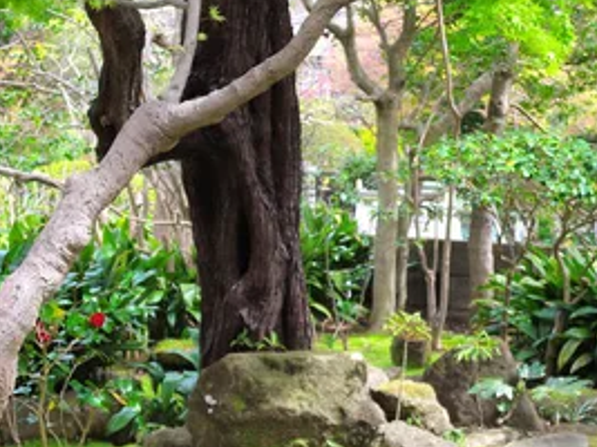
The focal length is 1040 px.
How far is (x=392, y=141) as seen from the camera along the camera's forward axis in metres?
9.68

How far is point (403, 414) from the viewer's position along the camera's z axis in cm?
557

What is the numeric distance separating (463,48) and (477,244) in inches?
113

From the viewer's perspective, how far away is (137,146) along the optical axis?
3368 millimetres

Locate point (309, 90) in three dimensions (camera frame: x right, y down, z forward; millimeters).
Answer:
(194, -2229, 17761)

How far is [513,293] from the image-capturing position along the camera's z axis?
8.07m

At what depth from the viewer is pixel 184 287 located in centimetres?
770

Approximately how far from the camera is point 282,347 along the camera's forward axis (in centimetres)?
573

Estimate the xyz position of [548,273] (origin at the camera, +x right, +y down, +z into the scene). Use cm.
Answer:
(192, 39, 794)

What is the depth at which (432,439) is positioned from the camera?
4.89 m

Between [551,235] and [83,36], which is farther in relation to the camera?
[83,36]

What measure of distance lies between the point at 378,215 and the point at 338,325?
6.25 feet

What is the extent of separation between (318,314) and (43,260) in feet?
21.7

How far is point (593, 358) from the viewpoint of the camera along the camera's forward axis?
23.6 ft

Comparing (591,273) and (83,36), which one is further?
(83,36)

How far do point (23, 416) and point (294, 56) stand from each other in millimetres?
3557

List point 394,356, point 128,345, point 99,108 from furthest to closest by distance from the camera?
1. point 394,356
2. point 128,345
3. point 99,108

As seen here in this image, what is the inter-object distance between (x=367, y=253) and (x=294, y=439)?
5.90m

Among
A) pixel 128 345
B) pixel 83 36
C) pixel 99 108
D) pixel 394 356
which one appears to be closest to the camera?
pixel 99 108

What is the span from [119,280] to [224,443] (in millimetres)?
2349

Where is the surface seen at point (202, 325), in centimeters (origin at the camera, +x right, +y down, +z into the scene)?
(-55, 58, 598)

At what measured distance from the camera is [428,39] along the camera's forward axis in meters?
10.7

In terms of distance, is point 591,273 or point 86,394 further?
point 591,273
